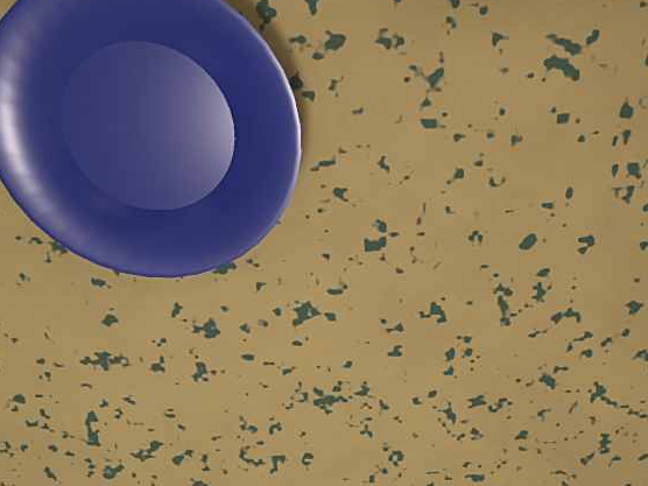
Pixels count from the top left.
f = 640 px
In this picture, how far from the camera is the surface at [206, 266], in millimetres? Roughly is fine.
Approximately 312 mm
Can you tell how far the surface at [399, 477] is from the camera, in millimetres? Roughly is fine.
Approximately 392 mm
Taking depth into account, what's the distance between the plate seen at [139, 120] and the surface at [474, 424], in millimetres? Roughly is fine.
Approximately 247 mm
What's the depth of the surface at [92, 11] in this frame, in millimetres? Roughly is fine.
Approximately 264 mm
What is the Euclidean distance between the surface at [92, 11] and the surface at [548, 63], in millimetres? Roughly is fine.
Approximately 192 mm
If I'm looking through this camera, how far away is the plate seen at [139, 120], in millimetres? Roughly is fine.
Approximately 292 mm
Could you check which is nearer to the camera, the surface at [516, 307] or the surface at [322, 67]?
The surface at [322, 67]
